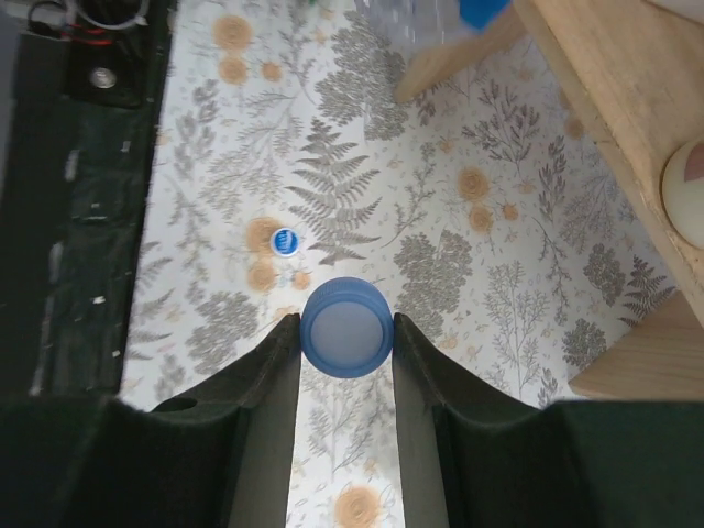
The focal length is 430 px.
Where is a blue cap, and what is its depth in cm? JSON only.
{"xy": [345, 321], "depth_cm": 13.7}
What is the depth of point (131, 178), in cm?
41.6
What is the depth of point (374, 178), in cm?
46.4
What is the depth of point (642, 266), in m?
0.528
